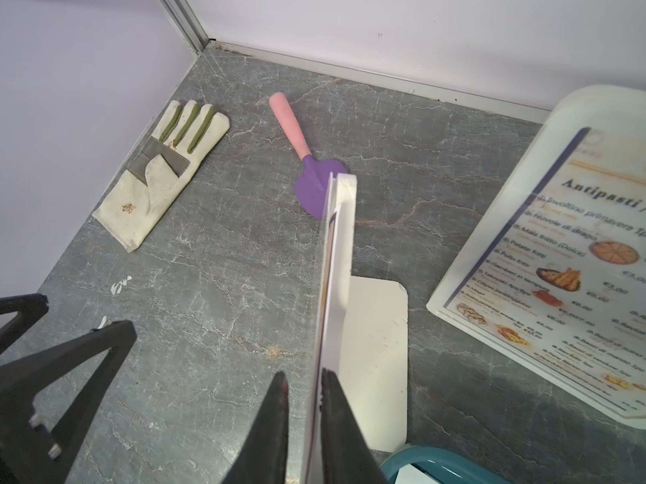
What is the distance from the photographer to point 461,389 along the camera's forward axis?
0.269 metres

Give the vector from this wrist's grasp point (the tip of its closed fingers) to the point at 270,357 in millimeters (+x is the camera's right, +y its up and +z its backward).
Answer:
(-54, -75, -215)

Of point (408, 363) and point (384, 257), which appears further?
point (384, 257)

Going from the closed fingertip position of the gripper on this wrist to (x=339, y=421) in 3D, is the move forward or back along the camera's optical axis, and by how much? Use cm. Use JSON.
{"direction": "back", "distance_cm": 2.4}

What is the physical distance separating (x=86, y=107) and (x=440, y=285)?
58.4 centimetres

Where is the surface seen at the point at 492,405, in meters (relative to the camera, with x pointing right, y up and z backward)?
(0.151, -0.137, -0.261)

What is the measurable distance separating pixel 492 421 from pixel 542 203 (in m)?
0.205

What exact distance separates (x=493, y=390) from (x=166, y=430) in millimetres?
351

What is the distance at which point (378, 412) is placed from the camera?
274mm

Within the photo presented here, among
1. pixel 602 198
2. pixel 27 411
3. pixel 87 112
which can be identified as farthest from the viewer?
pixel 87 112

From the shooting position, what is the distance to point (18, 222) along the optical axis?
398mm

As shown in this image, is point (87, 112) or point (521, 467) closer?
point (521, 467)

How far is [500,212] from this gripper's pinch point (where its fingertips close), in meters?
0.142

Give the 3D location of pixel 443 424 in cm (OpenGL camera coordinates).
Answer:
(10.9, -15.7, -26.3)

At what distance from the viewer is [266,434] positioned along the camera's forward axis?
0.066m

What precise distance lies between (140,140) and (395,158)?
1.484ft

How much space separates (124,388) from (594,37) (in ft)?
2.041

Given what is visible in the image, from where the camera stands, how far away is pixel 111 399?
1.102ft

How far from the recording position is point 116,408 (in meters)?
0.331

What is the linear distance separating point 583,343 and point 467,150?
0.707 ft

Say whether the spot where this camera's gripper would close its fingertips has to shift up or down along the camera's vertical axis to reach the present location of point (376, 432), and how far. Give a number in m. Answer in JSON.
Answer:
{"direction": "down", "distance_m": 0.122}

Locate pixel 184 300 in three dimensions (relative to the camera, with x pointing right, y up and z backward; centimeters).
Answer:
(-18.9, -7.4, -35.6)

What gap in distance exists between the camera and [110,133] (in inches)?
18.21

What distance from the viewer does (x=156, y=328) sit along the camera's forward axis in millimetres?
353

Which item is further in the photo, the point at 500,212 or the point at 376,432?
the point at 376,432

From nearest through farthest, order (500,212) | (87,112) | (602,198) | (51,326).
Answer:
1. (602,198)
2. (500,212)
3. (51,326)
4. (87,112)

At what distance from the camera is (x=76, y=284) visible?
40.5cm
